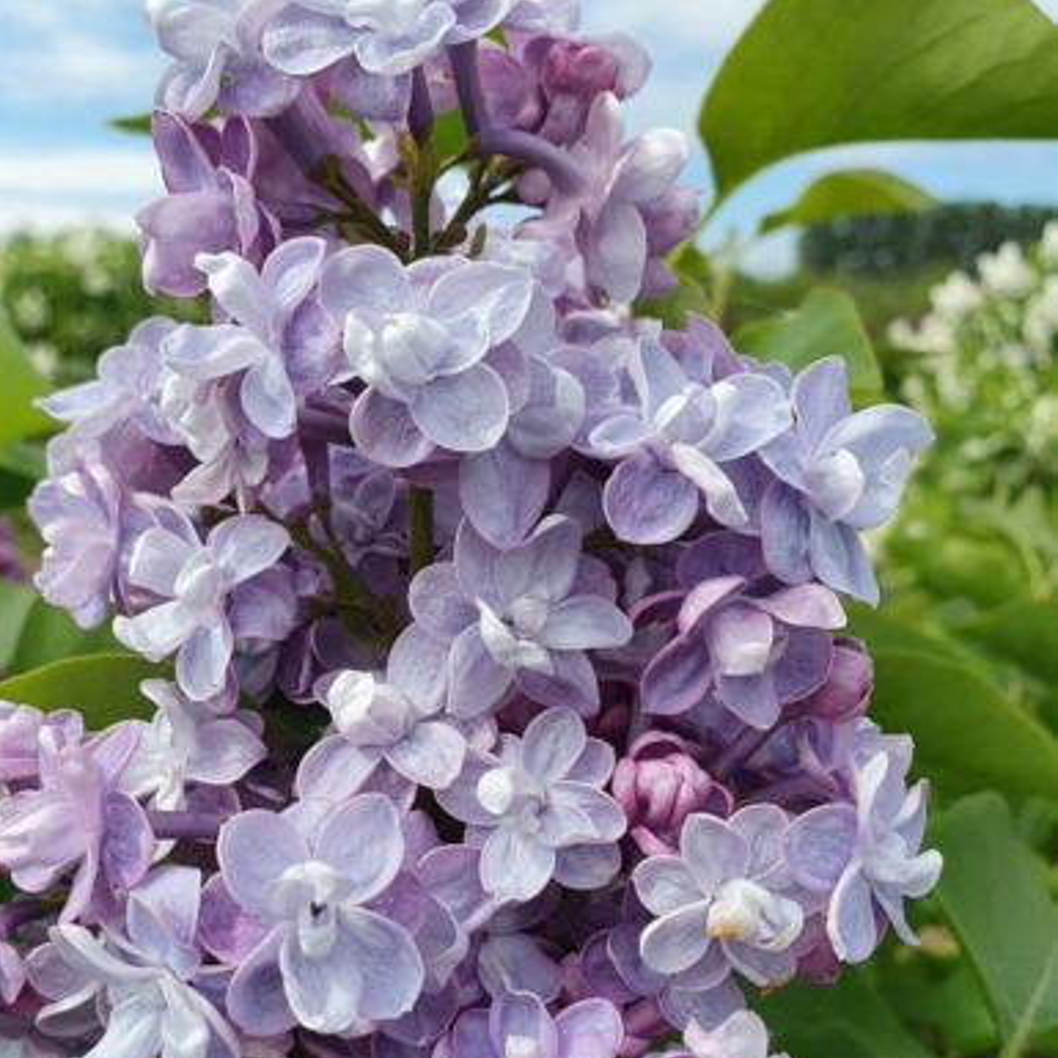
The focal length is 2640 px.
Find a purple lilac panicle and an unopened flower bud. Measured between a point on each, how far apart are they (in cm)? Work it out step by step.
Purple lilac panicle: pixel (430, 707), depth ≈ 31.6 cm
Unopened flower bud: pixel (663, 790), depth ≈ 30.8 cm
Offset in the image plane ≈ 2.9 cm
Depth offset = 31.6 - 30.8 = 0.8 cm
Distance = √(offset in the image plane² + depth offset²) = √(2.9² + 0.8²) = 3.0 cm
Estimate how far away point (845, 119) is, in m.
0.47
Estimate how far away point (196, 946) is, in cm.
31.0
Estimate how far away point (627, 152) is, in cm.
33.9
